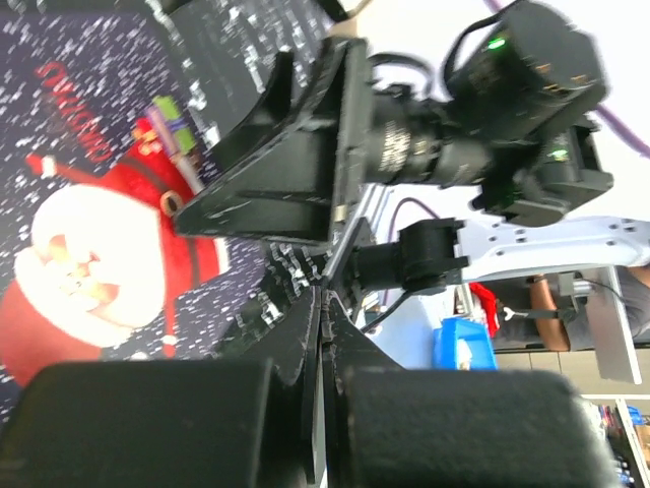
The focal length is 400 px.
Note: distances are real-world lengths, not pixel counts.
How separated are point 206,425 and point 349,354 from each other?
0.055 meters

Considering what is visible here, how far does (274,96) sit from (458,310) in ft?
3.790

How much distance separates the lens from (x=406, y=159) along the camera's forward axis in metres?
0.241

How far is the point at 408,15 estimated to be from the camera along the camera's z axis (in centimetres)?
62.2

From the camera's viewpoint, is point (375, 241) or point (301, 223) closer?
point (301, 223)

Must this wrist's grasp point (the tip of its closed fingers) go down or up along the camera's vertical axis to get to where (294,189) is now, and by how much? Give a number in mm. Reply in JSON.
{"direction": "up", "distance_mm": 49}

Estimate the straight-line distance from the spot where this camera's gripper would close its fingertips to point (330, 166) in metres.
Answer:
0.080

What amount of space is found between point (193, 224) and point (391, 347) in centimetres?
51.4

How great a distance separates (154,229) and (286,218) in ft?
0.214

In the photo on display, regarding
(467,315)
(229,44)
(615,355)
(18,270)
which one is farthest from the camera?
(467,315)

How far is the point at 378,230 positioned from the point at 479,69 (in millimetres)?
483

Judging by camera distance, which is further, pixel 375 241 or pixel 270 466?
pixel 375 241

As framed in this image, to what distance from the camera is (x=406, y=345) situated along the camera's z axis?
0.727 m

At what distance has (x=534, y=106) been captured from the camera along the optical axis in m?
0.204

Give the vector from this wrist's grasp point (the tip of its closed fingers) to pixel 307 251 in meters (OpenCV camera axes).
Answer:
(-0.020, -0.015, 0.305)

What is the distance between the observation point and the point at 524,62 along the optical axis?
7.44 inches

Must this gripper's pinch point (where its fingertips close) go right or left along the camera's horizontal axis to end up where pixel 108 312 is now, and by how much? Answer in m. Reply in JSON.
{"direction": "left", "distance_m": 0.088}

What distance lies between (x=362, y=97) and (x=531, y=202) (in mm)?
154

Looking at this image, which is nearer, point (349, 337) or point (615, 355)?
point (349, 337)

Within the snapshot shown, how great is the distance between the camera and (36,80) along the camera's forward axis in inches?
5.95

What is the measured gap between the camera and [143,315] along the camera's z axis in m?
0.177

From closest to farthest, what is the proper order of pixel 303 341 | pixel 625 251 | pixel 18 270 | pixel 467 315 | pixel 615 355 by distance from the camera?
pixel 303 341 < pixel 18 270 < pixel 625 251 < pixel 615 355 < pixel 467 315

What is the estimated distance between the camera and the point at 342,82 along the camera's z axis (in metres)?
0.184

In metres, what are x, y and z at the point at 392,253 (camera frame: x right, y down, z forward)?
(0.085, 0.008, 0.513)

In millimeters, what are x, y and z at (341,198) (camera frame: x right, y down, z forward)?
(8, -25, 203)

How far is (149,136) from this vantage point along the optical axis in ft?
0.646

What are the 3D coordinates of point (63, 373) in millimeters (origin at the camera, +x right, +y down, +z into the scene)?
(-22, 11, 33)
